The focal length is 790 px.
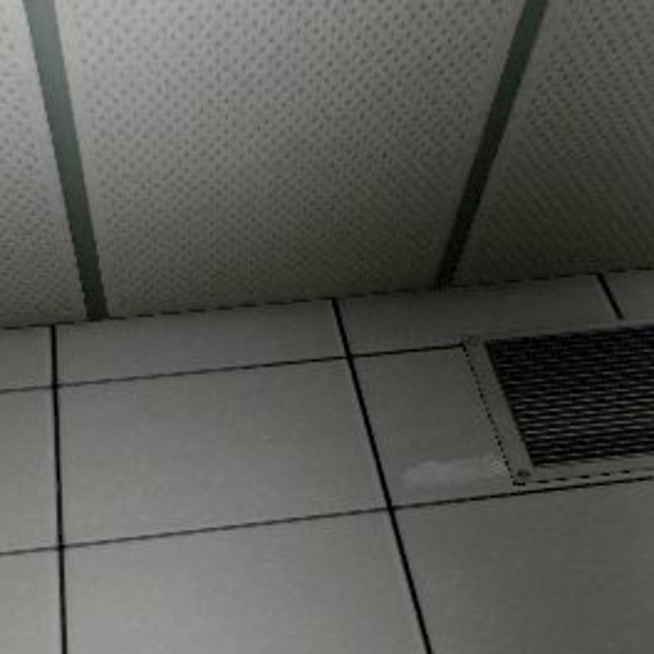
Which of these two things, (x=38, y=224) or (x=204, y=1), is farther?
(x=38, y=224)

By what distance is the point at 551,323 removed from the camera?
8.00ft

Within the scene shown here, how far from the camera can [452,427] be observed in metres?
2.15

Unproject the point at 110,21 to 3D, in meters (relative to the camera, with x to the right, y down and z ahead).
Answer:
(-0.43, -0.57, 1.66)

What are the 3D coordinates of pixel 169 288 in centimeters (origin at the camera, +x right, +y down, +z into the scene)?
(-44, -9, 221)

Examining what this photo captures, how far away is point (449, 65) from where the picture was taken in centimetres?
193

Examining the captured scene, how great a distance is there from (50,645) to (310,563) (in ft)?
2.07

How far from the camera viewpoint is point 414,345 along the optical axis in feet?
7.62

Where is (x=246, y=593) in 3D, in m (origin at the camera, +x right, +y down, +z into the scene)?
(-0.19, 0.62, 1.76)

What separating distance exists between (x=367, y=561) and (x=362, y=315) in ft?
2.57

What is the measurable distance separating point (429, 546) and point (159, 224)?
3.42ft

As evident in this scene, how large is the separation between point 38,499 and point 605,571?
139cm

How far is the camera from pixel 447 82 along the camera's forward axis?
6.42ft

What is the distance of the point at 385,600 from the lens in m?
1.79

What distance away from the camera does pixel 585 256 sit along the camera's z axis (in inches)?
98.5

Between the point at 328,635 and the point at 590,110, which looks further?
the point at 590,110

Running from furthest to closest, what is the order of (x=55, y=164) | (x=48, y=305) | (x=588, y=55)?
1. (x=48, y=305)
2. (x=588, y=55)
3. (x=55, y=164)

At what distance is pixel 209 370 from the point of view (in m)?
2.18

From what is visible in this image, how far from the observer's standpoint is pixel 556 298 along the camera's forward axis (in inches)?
98.7

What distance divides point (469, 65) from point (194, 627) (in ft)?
4.54

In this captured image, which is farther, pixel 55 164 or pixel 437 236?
pixel 437 236

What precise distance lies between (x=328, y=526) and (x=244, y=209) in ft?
2.68

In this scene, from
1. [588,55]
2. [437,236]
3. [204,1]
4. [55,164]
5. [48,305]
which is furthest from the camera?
[437,236]
